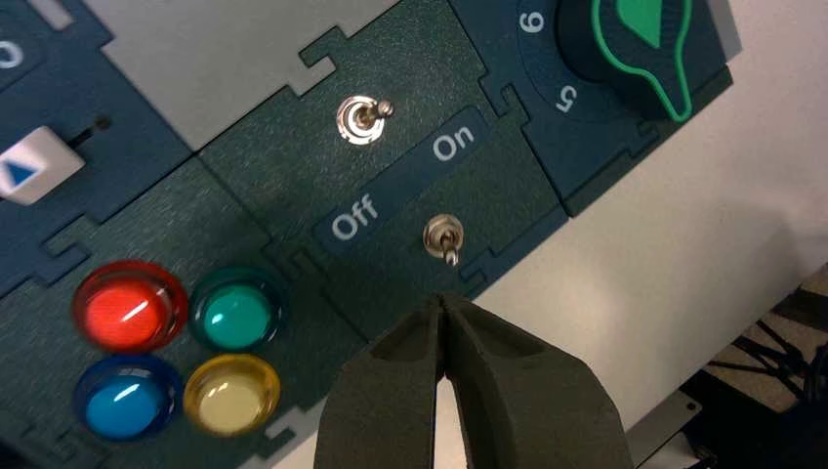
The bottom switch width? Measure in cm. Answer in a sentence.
The width of the bottom switch is 1.7 cm.

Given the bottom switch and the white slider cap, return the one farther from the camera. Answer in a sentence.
Of the pair the bottom switch and the white slider cap, the one farther out is the bottom switch.

